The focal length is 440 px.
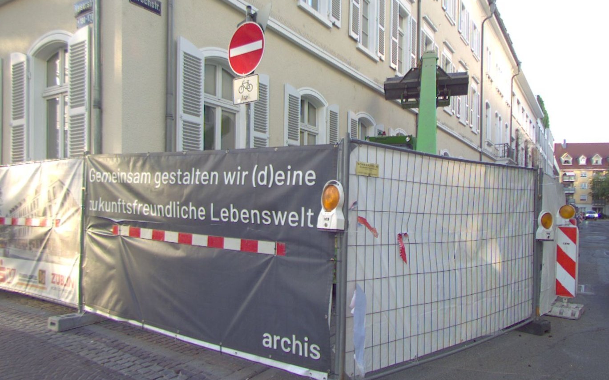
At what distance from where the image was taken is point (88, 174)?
17.0 feet

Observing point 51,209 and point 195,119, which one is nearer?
point 51,209

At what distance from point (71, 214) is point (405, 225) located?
4099 millimetres

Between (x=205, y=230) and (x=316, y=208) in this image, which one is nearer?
(x=316, y=208)

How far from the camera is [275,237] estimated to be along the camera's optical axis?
366cm

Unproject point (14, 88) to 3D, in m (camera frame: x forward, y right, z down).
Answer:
(7.47, -4.89, -1.64)

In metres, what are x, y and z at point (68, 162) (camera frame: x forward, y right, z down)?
(5.49, -2.94, -0.33)

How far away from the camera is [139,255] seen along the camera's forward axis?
4.64 metres

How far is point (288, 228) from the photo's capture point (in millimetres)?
3578

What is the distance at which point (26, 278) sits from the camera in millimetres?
6046

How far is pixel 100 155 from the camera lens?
6.10 meters

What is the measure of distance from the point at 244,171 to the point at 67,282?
122 inches

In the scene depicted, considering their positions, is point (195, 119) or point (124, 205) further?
point (195, 119)

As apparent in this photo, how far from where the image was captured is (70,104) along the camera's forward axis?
21.3 ft

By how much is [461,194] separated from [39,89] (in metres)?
6.83

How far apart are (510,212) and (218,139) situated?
15.9ft

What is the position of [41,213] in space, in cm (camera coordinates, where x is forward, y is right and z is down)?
(591, -355, 31)

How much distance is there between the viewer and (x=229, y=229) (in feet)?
13.0

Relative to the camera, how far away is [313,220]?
3484 millimetres

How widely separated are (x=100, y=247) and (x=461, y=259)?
156 inches

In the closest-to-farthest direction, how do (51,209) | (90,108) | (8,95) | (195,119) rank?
(51,209)
(90,108)
(195,119)
(8,95)

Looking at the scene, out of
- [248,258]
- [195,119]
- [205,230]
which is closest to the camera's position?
[248,258]

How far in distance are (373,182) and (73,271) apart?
12.9ft
